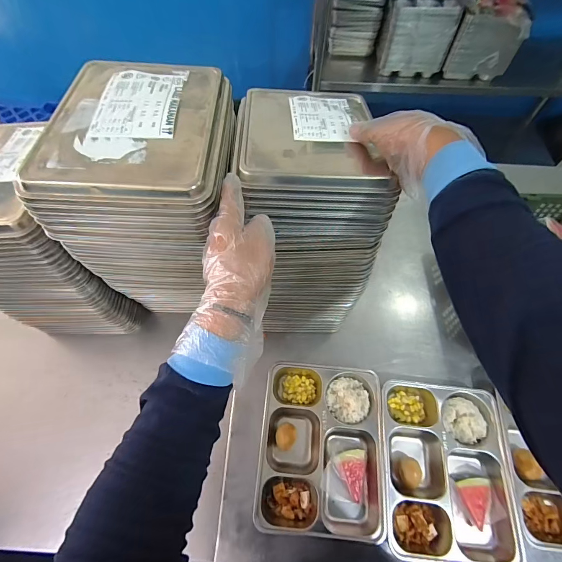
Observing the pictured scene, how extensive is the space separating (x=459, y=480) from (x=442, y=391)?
0.15 meters

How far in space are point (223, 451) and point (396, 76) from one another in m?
1.69

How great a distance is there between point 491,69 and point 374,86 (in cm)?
53.7

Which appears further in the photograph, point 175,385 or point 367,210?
point 367,210

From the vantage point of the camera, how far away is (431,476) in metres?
0.59

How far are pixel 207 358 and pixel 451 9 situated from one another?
5.502 feet

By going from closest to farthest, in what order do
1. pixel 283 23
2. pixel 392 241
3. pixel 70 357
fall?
pixel 70 357 < pixel 392 241 < pixel 283 23

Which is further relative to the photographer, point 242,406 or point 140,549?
point 242,406

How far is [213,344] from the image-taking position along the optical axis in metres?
0.28

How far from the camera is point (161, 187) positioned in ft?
1.18

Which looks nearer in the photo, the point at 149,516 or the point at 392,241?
the point at 149,516

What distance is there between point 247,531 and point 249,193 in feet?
1.94

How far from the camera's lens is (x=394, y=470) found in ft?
1.94

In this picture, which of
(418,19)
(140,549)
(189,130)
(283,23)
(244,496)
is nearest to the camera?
(140,549)

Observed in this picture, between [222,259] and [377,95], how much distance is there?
6.197ft

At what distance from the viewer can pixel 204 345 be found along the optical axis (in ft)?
0.93

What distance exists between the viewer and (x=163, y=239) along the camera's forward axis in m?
0.42

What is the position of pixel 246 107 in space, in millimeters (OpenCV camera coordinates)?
(-55, -278, 510)

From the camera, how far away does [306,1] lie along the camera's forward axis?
1.71 m

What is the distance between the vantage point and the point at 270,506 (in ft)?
1.85

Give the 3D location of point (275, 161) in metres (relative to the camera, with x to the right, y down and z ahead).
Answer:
(-0.007, -0.155, 0.412)

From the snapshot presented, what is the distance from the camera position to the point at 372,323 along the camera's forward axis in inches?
29.03

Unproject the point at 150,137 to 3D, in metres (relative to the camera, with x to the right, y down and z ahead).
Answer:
(-0.162, -0.178, 0.394)
